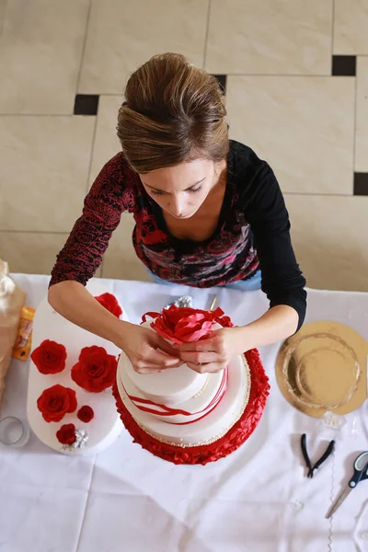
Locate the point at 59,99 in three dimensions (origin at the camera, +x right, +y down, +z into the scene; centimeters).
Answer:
(-52, -74, 230)

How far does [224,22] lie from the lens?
232 cm

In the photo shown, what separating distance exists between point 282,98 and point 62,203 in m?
0.97

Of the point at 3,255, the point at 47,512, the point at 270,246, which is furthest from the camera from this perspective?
the point at 3,255

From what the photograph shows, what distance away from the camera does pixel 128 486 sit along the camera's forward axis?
4.20 ft

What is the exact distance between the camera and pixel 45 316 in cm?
134

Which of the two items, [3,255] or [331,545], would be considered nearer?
[331,545]

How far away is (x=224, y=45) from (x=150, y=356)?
182cm

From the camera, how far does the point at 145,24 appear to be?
2.36 m

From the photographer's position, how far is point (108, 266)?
2059 mm

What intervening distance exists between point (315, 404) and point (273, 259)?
0.44m

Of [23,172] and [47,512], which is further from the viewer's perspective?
[23,172]

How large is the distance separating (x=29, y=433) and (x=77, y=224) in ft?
1.81

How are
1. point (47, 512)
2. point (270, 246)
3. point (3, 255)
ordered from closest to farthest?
point (270, 246) → point (47, 512) → point (3, 255)

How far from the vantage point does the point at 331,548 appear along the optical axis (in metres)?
1.21

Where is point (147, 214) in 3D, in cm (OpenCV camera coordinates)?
(-8, -13, 114)

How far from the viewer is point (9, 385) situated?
139cm

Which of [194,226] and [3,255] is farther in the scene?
[3,255]

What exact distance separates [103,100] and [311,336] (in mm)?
1430

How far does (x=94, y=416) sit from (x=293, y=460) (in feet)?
1.55

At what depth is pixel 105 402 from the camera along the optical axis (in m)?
1.27

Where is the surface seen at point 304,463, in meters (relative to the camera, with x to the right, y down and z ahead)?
(0.28, 0.43, 1.28)

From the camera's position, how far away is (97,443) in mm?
1263
